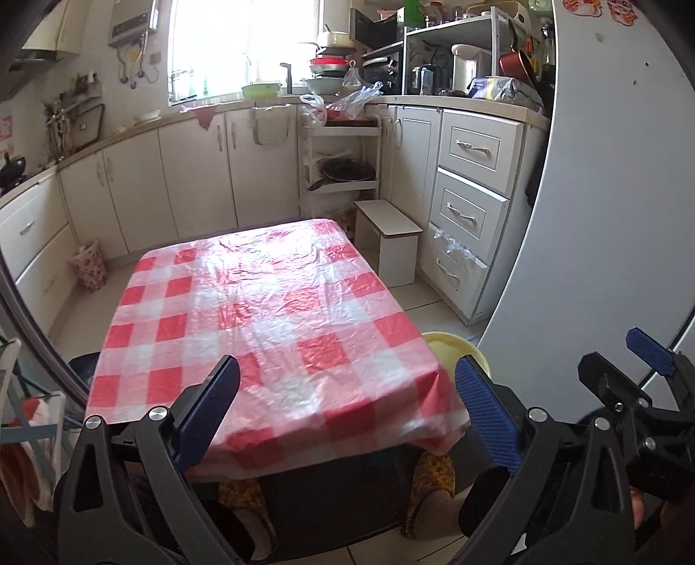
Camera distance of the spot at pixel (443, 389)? Approximately 29.0 cm.
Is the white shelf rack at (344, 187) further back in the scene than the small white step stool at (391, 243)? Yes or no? yes
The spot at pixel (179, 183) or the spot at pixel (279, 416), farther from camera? the spot at pixel (179, 183)
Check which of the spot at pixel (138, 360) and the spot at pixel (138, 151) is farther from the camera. the spot at pixel (138, 151)
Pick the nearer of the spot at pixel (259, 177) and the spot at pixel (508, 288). The closer one is the spot at pixel (508, 288).
